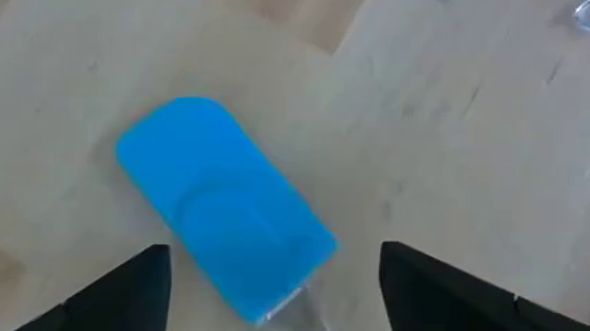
Which way to the blue spatula at (x=221, y=226) from the tool tip, left or right?

left

How far must you still advance to be level with the blue spatula at (x=221, y=226)? Measure in centimeters. Number only.

1.2

How big a vertical shift, in the end effector's frame, aims the gripper at the blue spatula at (x=221, y=226)? Measure in centimeters. Number only. Count down as positive.

-0.5

